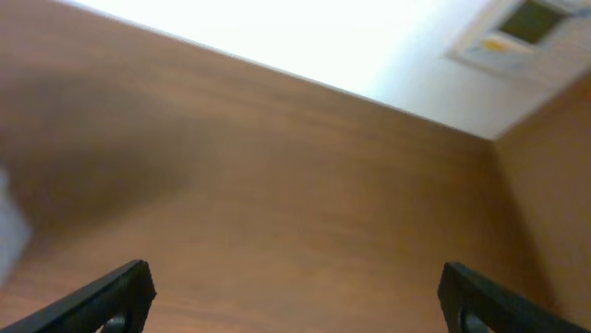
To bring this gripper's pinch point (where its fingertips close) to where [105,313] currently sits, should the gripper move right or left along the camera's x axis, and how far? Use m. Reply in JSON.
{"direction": "left", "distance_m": 0.046}

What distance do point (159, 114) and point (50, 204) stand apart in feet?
0.54

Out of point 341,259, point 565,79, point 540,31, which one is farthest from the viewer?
point 565,79

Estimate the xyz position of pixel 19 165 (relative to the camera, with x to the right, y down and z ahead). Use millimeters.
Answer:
(-286, 0, 310)

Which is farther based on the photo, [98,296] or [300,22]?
[300,22]

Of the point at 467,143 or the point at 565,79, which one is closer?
the point at 565,79

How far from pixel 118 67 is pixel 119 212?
229 millimetres

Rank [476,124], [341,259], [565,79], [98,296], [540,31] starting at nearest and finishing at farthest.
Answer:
[98,296] < [341,259] < [540,31] < [565,79] < [476,124]

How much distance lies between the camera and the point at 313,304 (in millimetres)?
330

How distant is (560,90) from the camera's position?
0.53 meters

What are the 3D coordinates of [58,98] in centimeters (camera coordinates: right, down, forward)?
(-29.1, -8.3, 36.9)

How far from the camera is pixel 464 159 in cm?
58.5

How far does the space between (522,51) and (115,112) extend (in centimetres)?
61.0

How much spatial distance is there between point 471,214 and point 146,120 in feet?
1.72

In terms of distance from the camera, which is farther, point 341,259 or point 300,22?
point 300,22

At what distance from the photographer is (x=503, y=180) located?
589 millimetres

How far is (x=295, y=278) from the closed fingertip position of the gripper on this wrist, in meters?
0.26

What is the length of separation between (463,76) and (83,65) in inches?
23.62

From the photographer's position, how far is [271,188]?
1.305ft

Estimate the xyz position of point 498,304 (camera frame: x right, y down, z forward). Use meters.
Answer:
(0.047, 0.032, 0.068)

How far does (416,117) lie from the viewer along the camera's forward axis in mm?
610

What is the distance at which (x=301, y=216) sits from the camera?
0.39 meters

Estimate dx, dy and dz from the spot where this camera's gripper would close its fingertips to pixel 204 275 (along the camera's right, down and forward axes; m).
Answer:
(-0.091, 0.079, 0.215)

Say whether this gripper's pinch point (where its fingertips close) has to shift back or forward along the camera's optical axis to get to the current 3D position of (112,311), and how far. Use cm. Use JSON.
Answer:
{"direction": "back", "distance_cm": 2.0}

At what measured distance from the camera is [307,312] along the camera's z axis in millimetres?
324

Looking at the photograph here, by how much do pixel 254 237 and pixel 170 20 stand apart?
378 millimetres

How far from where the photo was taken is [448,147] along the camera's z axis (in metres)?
0.59
